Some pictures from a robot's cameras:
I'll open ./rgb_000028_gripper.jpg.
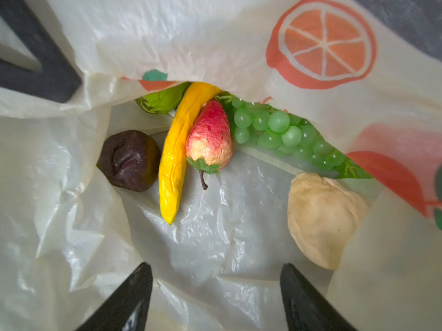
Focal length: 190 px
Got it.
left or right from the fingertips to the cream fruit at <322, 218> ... Right.
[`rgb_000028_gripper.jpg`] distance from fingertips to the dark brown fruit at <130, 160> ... 12 cm.
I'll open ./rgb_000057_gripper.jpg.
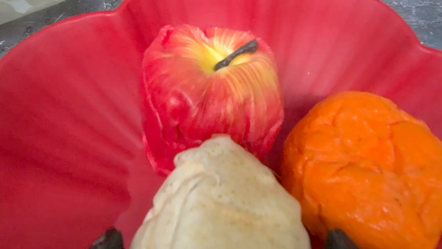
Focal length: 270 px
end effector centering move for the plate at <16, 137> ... Left 9 cm, up 1 cm.
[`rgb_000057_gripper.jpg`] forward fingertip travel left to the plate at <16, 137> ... 4 cm.
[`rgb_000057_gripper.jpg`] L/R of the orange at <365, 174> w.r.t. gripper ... Right.
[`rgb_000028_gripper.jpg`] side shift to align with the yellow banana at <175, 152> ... Left 4 cm.
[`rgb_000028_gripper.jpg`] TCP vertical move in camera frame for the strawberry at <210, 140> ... Up.
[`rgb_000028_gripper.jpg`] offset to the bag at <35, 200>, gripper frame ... Left 13 cm, up 0 cm, forward 5 cm.
